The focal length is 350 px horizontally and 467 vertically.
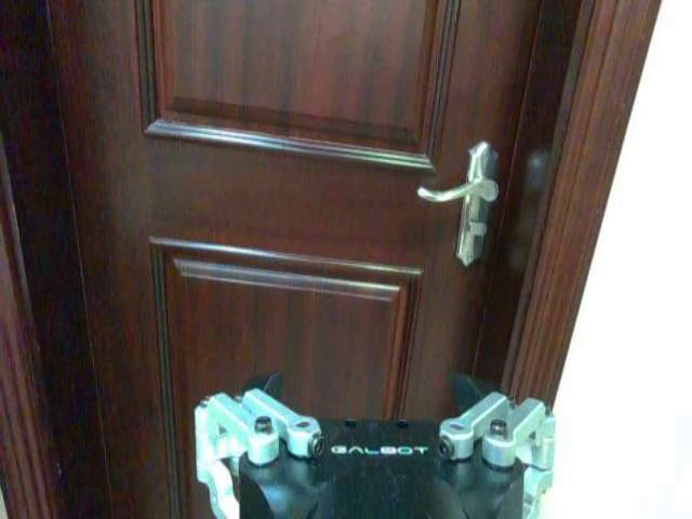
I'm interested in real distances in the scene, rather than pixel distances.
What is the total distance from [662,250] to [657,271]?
0.072ft

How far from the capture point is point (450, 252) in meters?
0.55

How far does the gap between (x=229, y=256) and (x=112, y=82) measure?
23.5 centimetres

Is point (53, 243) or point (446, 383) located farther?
point (446, 383)

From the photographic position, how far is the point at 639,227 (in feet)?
1.45

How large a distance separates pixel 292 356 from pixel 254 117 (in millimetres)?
291

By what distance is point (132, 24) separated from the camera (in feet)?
1.52

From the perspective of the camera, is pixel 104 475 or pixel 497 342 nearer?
pixel 497 342

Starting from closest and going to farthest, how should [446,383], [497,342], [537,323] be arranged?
1. [537,323]
2. [497,342]
3. [446,383]

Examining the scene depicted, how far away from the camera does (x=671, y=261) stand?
45.1cm

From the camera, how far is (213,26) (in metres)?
0.47

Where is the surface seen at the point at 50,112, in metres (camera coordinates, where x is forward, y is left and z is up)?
(0.466, 0.398, 0.150)

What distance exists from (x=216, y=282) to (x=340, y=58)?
0.32 metres

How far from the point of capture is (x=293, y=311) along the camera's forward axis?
573 mm

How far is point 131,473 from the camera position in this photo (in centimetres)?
66.1

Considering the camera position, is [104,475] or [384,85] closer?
[384,85]

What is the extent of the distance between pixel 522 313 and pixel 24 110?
65.6cm

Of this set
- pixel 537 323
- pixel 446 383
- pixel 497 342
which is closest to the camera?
pixel 537 323

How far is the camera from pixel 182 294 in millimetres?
566

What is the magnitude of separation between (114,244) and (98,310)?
9.4 cm

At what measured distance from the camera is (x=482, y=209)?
1.712ft

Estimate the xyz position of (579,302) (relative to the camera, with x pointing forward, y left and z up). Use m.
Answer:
(0.445, -0.291, -0.037)

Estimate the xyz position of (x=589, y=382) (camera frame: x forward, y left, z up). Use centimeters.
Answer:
(49.7, -34.0, -12.6)
